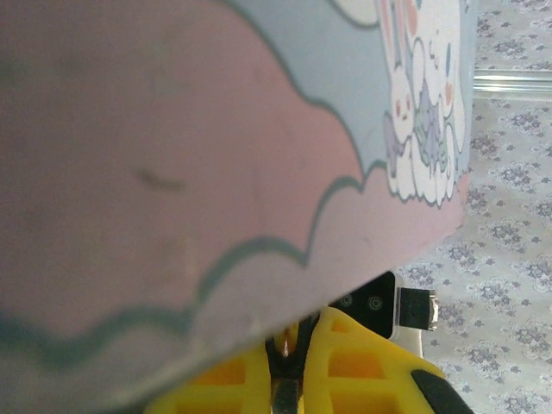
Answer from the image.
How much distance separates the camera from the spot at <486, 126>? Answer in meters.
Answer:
Roughly 0.692 m
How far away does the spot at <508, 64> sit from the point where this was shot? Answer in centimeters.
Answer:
Roughly 65.5 cm
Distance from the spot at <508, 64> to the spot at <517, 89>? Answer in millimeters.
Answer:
Roughly 54 mm
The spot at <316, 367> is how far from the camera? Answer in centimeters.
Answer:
Roughly 6.5 cm
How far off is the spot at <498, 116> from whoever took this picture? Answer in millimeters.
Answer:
Roughly 687 mm
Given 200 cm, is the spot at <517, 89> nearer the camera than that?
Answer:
Yes
